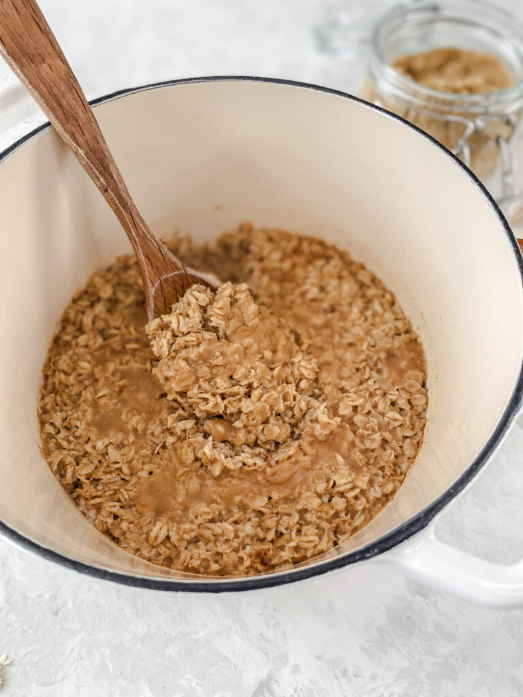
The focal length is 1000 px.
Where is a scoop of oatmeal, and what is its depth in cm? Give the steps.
Location: (237, 369)
Edge pixels: (173, 311), (323, 439)
Size in the image = √((323 − 173)² + (439 − 311)²) = 197 px
Actual size ≈ 8.0 cm
Distance = focal length × actual size / size in the image = 1000 × 8.0 / 197 = 40.6 cm
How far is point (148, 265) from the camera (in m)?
0.42
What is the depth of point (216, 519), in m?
0.39
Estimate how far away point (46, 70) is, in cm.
38.2
